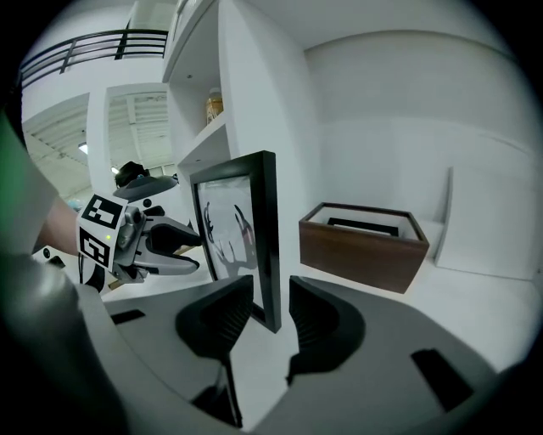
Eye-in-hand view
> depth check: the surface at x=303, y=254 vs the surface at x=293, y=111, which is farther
the surface at x=303, y=254
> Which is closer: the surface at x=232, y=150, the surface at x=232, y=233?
the surface at x=232, y=150
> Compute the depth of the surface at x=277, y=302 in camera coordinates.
0.122 m
